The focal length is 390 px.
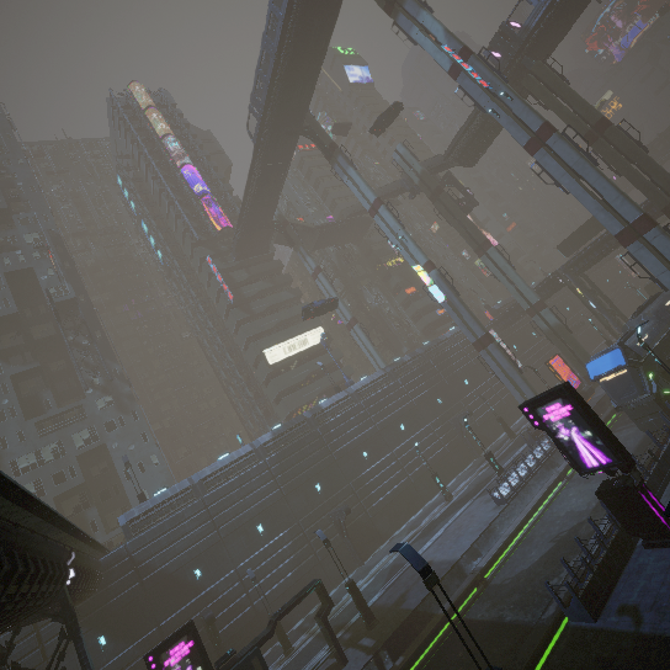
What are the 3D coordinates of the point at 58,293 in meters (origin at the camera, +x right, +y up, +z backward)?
(-34.36, 5.26, -48.89)

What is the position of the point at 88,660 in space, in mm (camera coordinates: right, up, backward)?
(-10323, -13556, -17348)

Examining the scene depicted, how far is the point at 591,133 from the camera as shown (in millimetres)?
33350

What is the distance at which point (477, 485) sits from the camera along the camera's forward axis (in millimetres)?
35034

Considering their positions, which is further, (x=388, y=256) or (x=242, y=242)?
(x=388, y=256)

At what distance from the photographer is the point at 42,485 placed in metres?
41.9

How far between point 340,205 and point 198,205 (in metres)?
25.8

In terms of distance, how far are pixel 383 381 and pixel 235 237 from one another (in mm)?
29852

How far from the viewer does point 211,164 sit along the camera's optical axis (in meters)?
69.8

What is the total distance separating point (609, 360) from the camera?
950 inches

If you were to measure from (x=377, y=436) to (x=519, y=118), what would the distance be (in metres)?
31.5

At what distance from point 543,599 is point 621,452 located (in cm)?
807

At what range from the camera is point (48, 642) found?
26.7 m

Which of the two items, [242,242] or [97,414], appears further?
[242,242]

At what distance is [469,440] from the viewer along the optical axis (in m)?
46.4

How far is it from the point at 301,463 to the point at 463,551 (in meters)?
17.5

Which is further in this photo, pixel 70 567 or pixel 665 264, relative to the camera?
pixel 665 264

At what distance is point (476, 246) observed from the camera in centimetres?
4631

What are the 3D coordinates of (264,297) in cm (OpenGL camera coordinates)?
(-1107, 604, -6148)

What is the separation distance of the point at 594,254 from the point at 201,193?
58.1 meters

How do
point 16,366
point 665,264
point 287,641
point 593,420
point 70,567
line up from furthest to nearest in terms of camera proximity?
point 16,366, point 287,641, point 665,264, point 70,567, point 593,420

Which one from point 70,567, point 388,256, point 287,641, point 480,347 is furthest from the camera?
point 388,256

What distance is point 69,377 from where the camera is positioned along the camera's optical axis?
5165 centimetres
